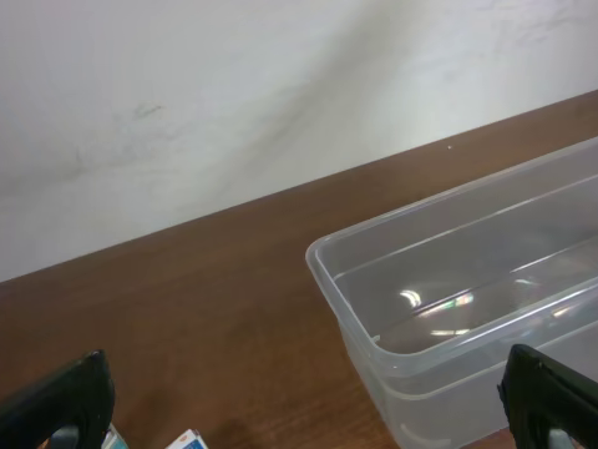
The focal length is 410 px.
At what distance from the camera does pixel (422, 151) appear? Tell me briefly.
Around 65.2 cm.
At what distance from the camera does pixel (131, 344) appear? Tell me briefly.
Around 40.0 cm.
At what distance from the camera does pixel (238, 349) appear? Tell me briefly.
Around 35.8 cm.
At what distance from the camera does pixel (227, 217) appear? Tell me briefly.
Around 60.6 cm.
